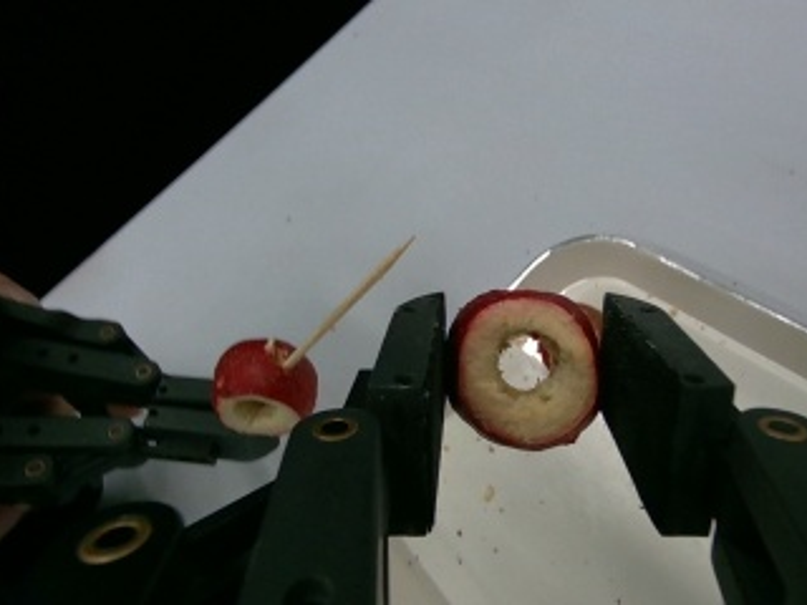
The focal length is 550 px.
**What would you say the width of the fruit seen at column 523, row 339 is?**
0.021 meters

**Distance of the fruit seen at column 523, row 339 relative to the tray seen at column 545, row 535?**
0.121 meters

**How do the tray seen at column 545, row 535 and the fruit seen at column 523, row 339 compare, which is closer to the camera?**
The fruit

